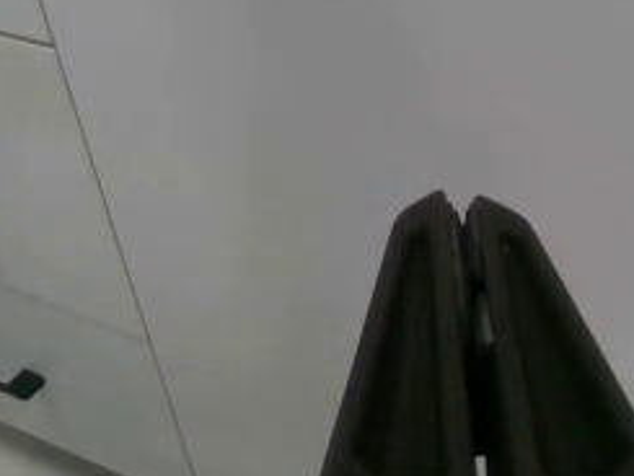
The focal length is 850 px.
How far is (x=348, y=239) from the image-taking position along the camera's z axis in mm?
403

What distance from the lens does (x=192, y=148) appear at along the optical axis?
1.360 ft

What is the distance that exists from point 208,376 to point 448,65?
30.9cm

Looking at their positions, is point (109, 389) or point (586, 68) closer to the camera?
point (586, 68)

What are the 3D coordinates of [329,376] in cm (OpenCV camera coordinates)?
(0.9, 8.0, 48.8)

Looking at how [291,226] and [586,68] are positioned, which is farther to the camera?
[291,226]

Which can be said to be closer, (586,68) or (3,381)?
(586,68)

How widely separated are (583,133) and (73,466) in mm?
696

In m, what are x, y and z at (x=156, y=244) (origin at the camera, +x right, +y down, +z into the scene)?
(-0.088, 0.004, 0.483)

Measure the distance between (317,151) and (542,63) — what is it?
117 millimetres

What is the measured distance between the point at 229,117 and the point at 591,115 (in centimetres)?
16.6

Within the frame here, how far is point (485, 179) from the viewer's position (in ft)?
1.114

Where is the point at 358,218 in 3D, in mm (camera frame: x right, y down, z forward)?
(20, -9, 390)

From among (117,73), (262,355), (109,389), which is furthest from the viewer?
(109,389)

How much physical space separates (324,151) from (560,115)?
0.362ft

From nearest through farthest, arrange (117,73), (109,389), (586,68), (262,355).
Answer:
(586,68), (117,73), (262,355), (109,389)

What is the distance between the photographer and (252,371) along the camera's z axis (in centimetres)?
52.3

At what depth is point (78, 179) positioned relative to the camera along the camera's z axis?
48.0 cm

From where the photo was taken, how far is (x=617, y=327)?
357 millimetres

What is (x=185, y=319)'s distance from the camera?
20.53 inches

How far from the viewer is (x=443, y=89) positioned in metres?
0.319

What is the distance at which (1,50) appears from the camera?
439 mm

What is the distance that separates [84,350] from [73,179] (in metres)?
0.174
